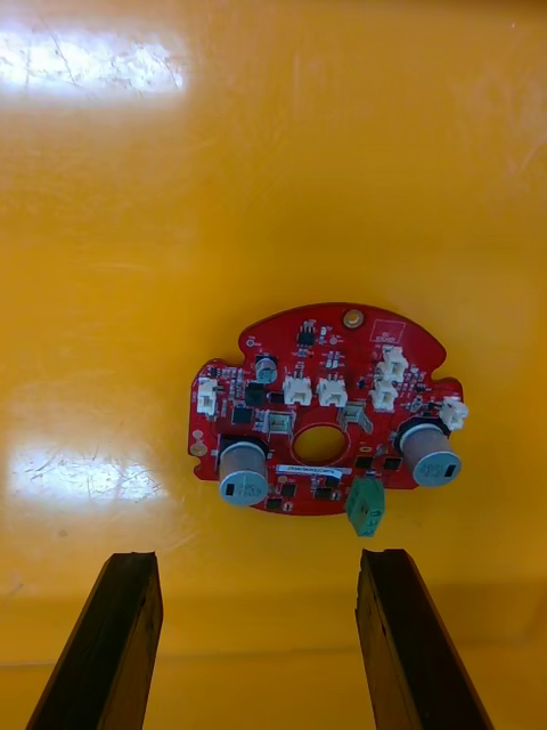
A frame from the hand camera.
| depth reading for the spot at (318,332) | 13.7 centimeters |
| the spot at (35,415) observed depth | 15.1 centimeters |
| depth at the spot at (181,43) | 11.5 centimeters |
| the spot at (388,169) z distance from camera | 13.1 centimeters |
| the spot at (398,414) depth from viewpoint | 15.1 centimeters |
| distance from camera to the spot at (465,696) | 6.7 centimeters |
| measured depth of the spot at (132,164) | 12.5 centimeters |
